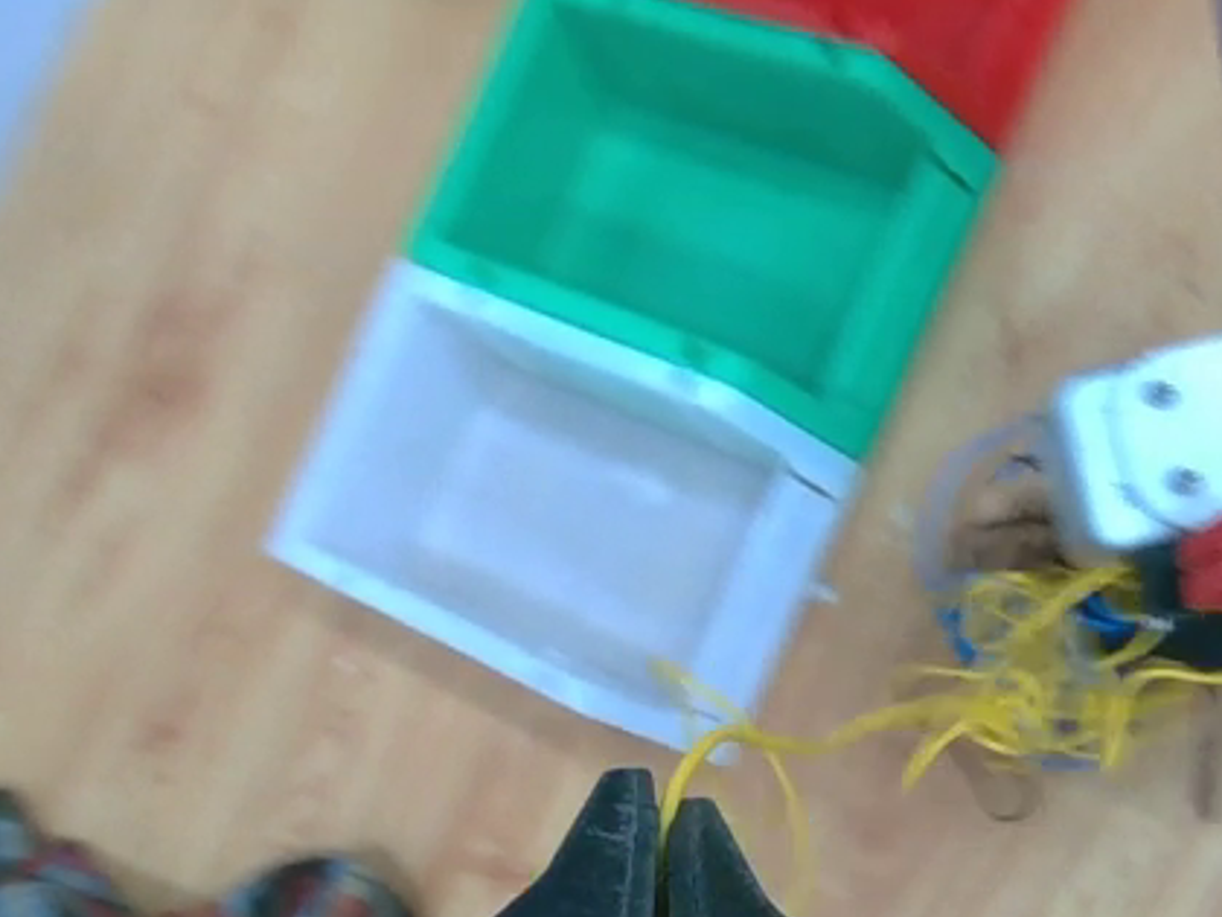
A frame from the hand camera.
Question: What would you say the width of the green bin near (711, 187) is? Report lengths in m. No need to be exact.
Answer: About 0.12m

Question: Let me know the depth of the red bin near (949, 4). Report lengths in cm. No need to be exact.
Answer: About 46cm

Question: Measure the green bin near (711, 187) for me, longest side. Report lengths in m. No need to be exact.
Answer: About 0.18m

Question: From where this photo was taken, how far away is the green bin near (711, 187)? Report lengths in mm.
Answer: About 514mm

